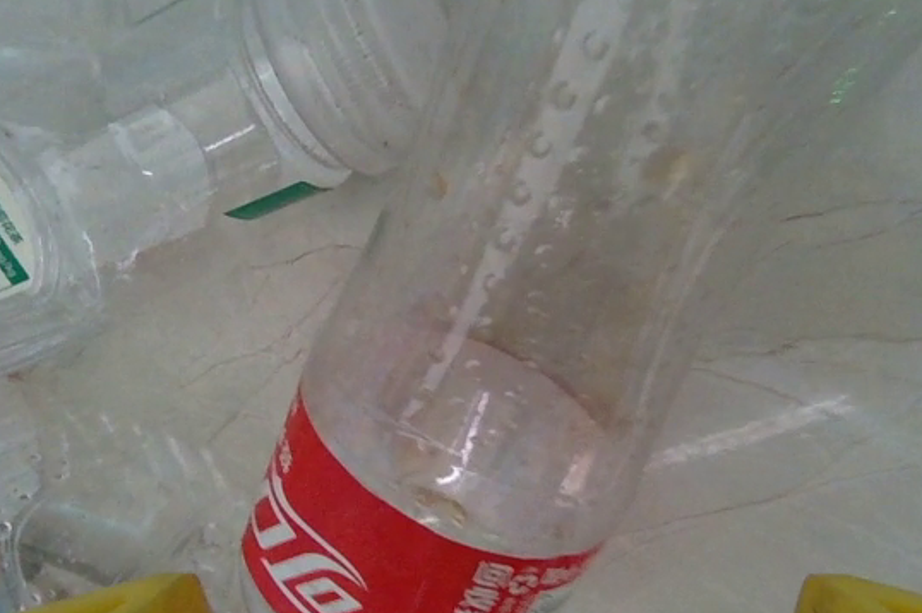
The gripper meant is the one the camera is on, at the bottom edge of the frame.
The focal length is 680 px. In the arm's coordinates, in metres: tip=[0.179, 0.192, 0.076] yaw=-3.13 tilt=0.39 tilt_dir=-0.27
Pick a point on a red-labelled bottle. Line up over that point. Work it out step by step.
Red-labelled bottle: at (413, 577)
Going straight down, the gripper lands at: (524, 568)
Offset right in the picture ≈ -0.017 m
Offset up in the picture ≈ -0.004 m
Picture right, in the arm's axes = (cos(yaw), sin(yaw)) = (cos(-3.13), sin(-3.13)) = (-1.000, -0.012)
Picture up, in the arm's axes = (-sin(yaw), cos(yaw)) = (0.012, -1.000)
Move = offset right × picture right + offset up × picture up = -0.017 × (-1.000, -0.012) + (-0.004) × (0.012, -1.000) = (0.017, 0.004) m
Target = tip + move = (0.179, 0.192) + (0.017, 0.004) = (0.196, 0.196) m
Distance to move = √(0.017² + 0.004²) = 0.017 m
Lined up before the move (within 0.02 m)? 0.017 < 0.02, so yes
